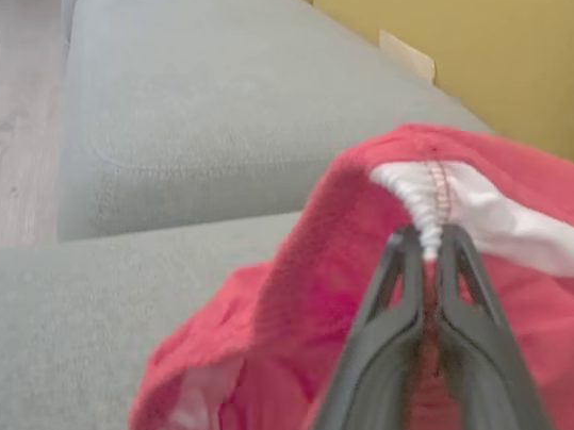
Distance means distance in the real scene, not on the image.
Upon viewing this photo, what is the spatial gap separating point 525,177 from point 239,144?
1.662 ft

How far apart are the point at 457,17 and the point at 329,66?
25.7 cm

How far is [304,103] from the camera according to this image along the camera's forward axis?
692mm

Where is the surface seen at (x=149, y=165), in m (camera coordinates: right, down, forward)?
(-0.135, -0.051, 0.585)

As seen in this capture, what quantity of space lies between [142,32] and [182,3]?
23.1 cm

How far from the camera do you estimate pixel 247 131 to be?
62.9cm

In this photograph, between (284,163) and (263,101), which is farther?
(263,101)

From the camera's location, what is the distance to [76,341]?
0.30 m

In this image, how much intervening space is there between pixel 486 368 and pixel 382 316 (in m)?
0.02

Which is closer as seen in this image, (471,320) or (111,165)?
(471,320)

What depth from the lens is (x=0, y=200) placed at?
1.15 metres

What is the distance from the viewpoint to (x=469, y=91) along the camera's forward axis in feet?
2.82

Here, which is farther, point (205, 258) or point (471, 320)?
point (205, 258)

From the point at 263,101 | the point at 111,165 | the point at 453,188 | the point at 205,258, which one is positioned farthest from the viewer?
the point at 263,101

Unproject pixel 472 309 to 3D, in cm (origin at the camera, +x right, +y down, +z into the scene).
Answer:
(2.8, 1.4, 7.5)

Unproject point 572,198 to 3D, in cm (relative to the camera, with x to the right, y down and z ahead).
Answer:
(7.7, -0.4, 12.9)

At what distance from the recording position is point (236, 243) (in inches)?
15.58

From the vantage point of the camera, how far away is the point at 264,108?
0.67 m

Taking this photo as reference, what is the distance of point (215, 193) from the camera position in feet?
1.93

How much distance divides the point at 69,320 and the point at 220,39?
26.78 inches

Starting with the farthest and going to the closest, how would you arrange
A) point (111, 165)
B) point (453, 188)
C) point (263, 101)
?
point (263, 101), point (111, 165), point (453, 188)

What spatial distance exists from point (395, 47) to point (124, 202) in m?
0.74

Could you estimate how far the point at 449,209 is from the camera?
3.79 inches
